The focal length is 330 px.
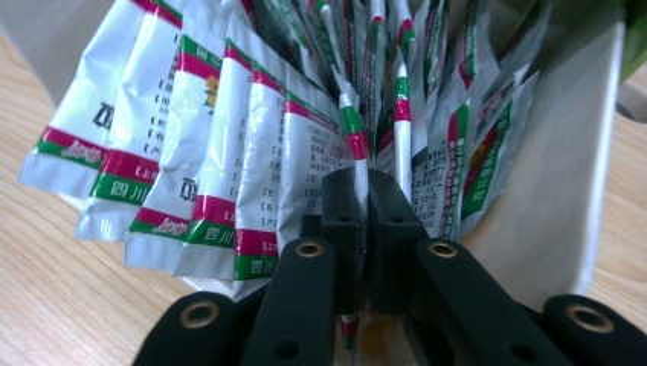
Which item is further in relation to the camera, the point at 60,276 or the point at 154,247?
the point at 60,276

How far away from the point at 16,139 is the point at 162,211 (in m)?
0.155

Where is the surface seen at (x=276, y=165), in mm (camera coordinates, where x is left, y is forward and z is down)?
(14, 103, -5)

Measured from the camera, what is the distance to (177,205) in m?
0.093

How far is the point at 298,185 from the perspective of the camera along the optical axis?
9.5cm

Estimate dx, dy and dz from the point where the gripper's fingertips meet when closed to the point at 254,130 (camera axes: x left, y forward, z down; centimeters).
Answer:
(3.0, -1.1, -2.2)

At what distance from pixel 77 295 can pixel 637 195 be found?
33.1 cm

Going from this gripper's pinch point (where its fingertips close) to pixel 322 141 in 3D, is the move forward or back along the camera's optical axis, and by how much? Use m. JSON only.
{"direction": "back", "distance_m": 0.018}

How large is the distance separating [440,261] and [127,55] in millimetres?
102

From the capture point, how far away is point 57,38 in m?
0.093

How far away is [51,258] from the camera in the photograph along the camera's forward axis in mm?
148

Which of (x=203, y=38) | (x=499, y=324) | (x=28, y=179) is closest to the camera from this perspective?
(x=499, y=324)

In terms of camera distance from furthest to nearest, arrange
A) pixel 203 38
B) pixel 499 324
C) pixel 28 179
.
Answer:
1. pixel 203 38
2. pixel 28 179
3. pixel 499 324

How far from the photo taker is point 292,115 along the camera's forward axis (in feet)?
0.344

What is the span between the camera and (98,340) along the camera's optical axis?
0.440ft

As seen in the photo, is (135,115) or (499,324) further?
(135,115)

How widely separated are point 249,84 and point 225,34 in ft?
0.075

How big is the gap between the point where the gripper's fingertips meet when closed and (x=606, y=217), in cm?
19.7

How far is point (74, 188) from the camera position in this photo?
8.8 centimetres

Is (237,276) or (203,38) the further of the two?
(203,38)

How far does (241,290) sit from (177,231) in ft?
0.089

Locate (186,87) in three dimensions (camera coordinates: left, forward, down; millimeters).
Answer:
(41, 100, -29)

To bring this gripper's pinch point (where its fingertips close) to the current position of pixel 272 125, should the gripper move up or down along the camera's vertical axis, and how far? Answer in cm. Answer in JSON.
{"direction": "up", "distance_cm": 2.4}

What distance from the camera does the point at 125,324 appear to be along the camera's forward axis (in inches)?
5.45

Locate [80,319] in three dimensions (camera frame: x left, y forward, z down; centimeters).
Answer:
(10.1, 13.7, 5.7)

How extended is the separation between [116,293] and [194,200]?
85 mm

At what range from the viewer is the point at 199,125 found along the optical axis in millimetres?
99
